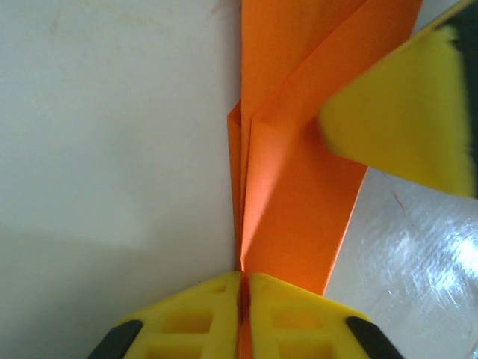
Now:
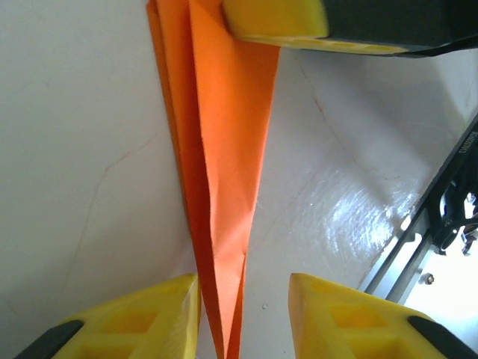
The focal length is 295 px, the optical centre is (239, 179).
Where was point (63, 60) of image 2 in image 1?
[146, 217]
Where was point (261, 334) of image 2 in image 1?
out of view
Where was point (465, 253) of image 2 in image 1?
out of view
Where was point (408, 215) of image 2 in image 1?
out of view
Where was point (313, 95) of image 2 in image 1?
[393, 191]
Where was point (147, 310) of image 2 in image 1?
on the gripper
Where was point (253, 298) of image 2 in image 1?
out of view
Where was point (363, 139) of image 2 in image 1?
[449, 225]
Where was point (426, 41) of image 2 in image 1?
out of view
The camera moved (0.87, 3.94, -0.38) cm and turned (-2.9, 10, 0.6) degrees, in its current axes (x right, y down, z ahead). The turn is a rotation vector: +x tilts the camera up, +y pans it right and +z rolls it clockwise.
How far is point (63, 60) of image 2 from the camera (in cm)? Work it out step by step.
In image 1: (146, 217)
Lens distortion: small
Without the rotation = (146, 217) rotated by (2.9, -10, -0.6) degrees = (87, 205)
Disparity in y = 205 - 60 = 145 px
Pixels from centre = 205 - 179 = 26 px
Depth = (focal length · move down - pixels from centre · move ahead) / disparity = (295 · 3.94 - 26 · (-0.38)) / 145 = (1162.3 - (-9.88)) / 145 = 1172.18 / 145 = 8.1 cm
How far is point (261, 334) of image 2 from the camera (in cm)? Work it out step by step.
In image 1: out of view, so can't triangulate
Estimated depth ≈ 13.9 cm
